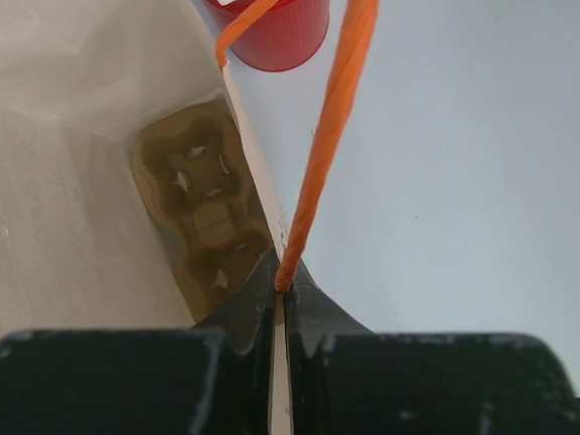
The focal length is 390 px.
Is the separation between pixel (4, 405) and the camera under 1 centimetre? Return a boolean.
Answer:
false
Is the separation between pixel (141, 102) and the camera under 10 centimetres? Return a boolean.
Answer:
false
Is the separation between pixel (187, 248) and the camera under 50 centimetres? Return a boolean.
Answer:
true
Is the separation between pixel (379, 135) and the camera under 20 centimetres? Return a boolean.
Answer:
false
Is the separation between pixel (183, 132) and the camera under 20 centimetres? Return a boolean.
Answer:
false
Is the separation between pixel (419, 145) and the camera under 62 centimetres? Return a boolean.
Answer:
true
